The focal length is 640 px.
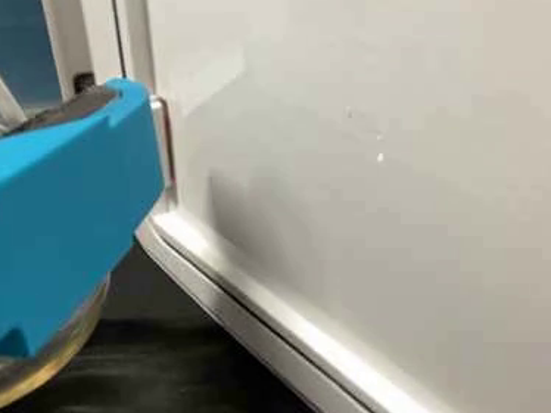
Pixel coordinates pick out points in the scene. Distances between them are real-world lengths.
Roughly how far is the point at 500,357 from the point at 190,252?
0.13m

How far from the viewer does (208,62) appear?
19.7 cm

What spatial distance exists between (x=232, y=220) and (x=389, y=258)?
2.89 inches

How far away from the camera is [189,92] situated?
21.3cm

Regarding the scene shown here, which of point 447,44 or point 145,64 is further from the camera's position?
point 145,64

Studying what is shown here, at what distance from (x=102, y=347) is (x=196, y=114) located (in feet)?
0.33

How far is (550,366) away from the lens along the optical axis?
137mm

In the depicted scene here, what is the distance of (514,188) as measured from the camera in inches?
5.03

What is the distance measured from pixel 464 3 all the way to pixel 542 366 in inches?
3.09

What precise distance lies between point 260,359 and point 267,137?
91mm

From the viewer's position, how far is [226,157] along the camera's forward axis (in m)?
0.21

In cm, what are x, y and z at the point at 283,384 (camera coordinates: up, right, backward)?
(-6.5, 0.3, -23.3)

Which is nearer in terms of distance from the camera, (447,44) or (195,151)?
(447,44)

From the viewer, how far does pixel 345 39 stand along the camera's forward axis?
5.88 inches

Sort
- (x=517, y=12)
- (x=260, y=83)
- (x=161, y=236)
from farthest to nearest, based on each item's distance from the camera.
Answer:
(x=161, y=236) → (x=260, y=83) → (x=517, y=12)

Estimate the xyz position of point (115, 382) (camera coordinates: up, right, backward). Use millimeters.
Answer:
(-64, -58, -234)

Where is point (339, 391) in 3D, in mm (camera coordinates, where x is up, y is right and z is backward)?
(-58, 20, -201)

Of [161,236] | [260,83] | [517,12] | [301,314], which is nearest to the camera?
[517,12]

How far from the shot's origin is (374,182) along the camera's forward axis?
0.522 feet

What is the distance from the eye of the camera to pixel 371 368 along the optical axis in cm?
19.0

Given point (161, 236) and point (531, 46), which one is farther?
point (161, 236)

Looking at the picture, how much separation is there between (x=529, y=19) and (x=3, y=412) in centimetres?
20.6

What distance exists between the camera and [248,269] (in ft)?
0.74
